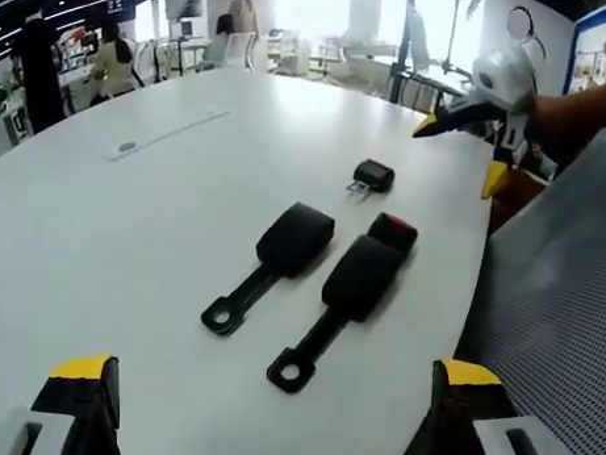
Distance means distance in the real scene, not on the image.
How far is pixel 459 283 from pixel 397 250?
0.083 metres

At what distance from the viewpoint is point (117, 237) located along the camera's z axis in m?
0.258

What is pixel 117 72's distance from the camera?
4.912 feet

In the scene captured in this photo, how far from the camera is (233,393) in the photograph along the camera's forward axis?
0.543 feet

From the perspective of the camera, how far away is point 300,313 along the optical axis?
22.1 cm

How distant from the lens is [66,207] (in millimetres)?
282

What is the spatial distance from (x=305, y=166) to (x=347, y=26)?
3.877 metres

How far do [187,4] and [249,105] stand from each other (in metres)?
3.027

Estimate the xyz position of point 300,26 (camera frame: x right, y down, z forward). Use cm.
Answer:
(4.5, -296.8, 335.7)

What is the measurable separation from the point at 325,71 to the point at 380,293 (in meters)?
3.730

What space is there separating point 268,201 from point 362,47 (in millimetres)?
3838

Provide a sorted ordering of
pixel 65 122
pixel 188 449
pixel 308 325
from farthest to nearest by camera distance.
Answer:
pixel 65 122 → pixel 308 325 → pixel 188 449

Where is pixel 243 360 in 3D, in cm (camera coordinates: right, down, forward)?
(-4.2, 9.9, 18.5)

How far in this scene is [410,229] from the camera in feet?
0.900

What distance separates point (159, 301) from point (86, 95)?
250.2cm

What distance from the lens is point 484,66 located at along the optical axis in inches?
10.23

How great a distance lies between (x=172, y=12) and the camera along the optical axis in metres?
2.125

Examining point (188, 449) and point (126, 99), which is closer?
point (188, 449)

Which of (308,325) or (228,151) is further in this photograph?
(228,151)

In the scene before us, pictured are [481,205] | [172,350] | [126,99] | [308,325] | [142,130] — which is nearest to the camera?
[172,350]

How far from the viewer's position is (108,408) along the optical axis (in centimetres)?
5.6

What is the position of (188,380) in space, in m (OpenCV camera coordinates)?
(-0.080, 0.111, 0.166)

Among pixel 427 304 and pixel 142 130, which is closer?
pixel 427 304
